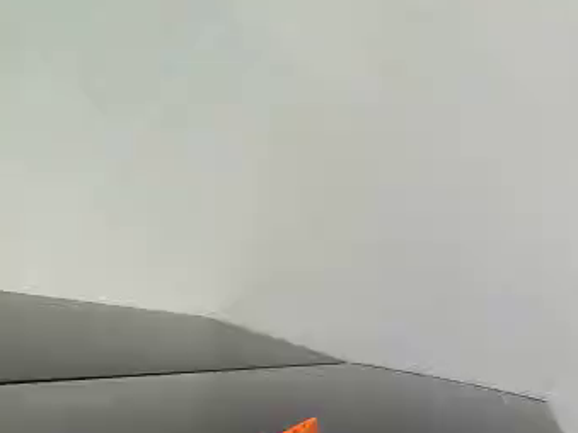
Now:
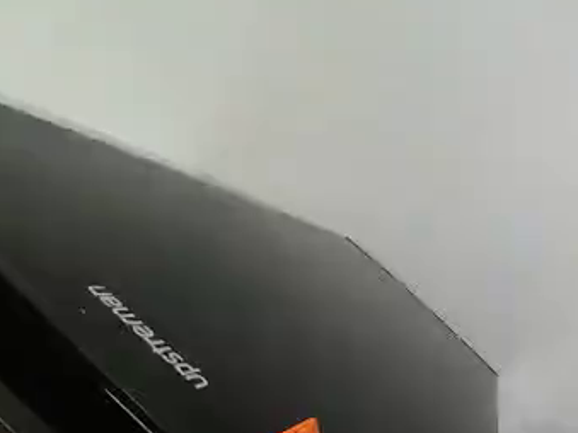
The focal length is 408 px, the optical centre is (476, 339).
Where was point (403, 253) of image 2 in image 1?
[409, 370]
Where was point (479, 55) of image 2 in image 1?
[461, 186]
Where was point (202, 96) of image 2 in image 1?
[219, 251]
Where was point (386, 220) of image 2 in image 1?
[391, 342]
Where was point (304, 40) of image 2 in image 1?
[305, 193]
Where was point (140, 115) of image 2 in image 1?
[165, 273]
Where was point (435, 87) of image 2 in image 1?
[425, 219]
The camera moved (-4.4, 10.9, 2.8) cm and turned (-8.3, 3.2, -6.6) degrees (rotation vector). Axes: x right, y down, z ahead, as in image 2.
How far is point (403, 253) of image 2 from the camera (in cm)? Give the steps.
Same point in image 1: (409, 370)
Lens distortion: small
Corrected for the turn = (409, 370) rotated by (8.3, -3.2, 6.6) degrees = (386, 302)
Disparity in y = 302 − 253 = 49 px
Pixels from centre = 302 − 339 = -37 px
Depth = (focal length × move down − pixels from centre × move ahead) ÷ disparity = (408 × 10.9 − (-37) × 2.8) ÷ 49 = (4447.2 − (-103.6)) ÷ 49 = 4550.8 ÷ 49 = 92.9 cm
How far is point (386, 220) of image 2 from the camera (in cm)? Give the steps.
Same point in image 1: (391, 342)
Lens distortion: small
Corrected for the turn = (391, 342) rotated by (8.3, -3.2, 6.6) degrees = (370, 271)
Disparity in y = 271 − 220 = 51 px
Pixels from centre = 271 − 339 = -68 px
Depth = (focal length × move down − pixels from centre × move ahead) ÷ disparity = (408 × 10.9 − (-68) × 2.8) ÷ 51 = (4447.2 − (-190.4)) ÷ 51 = 4637.6 ÷ 51 = 90.9 cm
